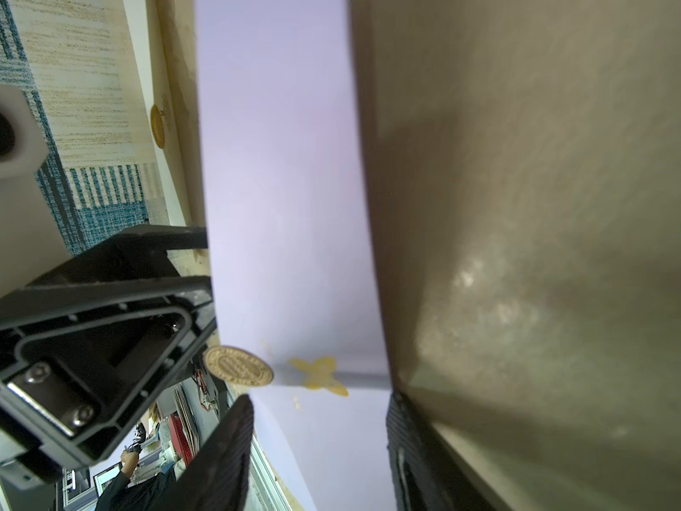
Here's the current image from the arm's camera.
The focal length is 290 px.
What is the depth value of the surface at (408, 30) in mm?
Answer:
61
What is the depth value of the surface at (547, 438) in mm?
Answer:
65
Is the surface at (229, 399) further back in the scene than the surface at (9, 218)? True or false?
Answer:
True.
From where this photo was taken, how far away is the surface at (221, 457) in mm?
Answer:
70
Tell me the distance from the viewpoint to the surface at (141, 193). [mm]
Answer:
540
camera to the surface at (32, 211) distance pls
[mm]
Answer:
115
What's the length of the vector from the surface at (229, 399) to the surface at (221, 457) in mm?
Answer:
295
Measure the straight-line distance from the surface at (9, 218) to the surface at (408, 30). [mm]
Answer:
158
